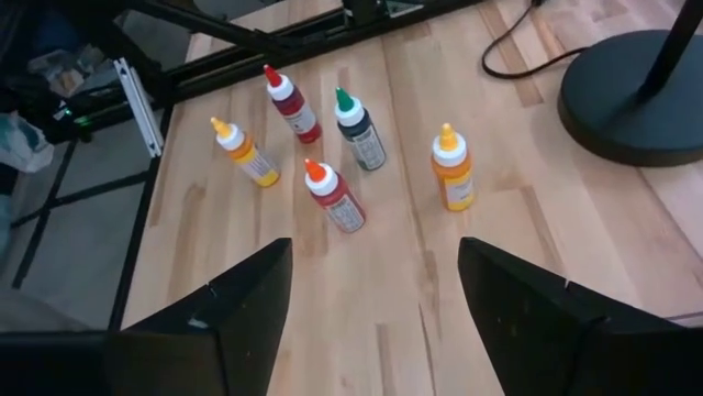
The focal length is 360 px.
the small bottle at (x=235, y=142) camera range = 40 centimetres.
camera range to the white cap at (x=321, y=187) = 32 centimetres.
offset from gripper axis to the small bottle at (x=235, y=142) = Left 14 centimetres / down 3 centimetres.
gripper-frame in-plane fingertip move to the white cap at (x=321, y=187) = Left 4 centimetres / down 5 centimetres.
